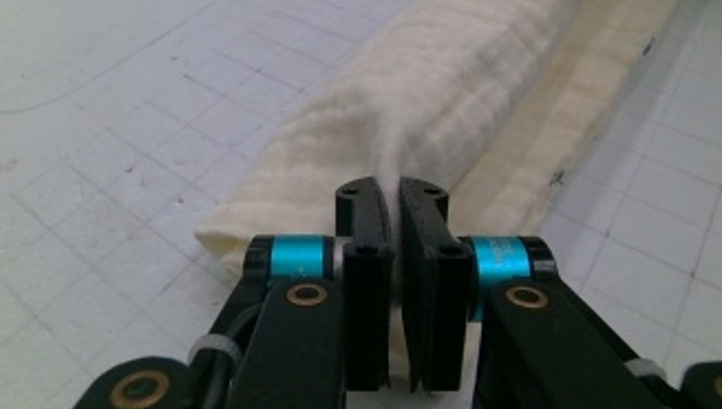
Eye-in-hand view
The distance between the camera and the fabric located at (447, 87) comes out to 12.1 cm.
Point (654, 270) sits 14.0 cm from the camera.
The estimated depth of point (473, 127) from the camera is 13.3 cm.
Point (462, 147) is at a depth of 13.0 cm.
Point (237, 211) sits 12.3 cm from the camera.
Point (243, 295) appears at a camera distance of 7.7 cm.
